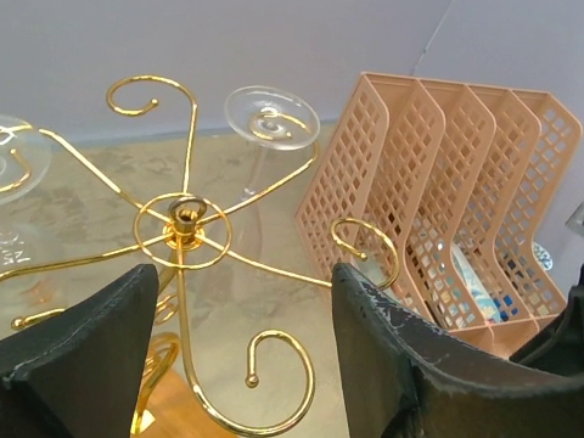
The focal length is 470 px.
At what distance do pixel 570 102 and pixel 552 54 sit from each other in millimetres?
85

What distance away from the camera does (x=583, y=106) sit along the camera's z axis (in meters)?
0.755

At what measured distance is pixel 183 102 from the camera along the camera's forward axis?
78.8 centimetres

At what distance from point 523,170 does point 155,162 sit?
0.542m

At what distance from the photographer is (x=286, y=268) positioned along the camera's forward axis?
0.690 m

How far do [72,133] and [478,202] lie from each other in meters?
0.638

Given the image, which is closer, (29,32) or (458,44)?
(29,32)

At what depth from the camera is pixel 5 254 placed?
31.1 centimetres

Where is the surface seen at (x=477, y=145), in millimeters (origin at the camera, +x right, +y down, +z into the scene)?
(241, -96, 621)

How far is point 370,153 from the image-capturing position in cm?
55.7

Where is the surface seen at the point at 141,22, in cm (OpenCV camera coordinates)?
(-21.2, -27.6, 64.2)

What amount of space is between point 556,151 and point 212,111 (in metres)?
0.551

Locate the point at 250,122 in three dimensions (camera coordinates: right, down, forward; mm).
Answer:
(-29, -66, 319)

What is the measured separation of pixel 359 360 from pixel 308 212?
1.988ft

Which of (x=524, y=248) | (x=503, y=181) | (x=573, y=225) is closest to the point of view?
(x=573, y=225)

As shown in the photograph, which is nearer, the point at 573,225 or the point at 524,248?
the point at 573,225

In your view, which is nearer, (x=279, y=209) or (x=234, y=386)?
(x=234, y=386)

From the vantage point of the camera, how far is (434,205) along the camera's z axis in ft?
2.303

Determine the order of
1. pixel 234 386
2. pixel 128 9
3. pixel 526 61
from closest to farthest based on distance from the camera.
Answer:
pixel 234 386
pixel 128 9
pixel 526 61

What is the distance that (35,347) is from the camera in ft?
0.263

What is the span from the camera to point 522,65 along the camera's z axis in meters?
0.819

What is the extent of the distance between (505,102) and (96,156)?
607mm

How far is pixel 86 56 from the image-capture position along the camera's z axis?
0.642 meters
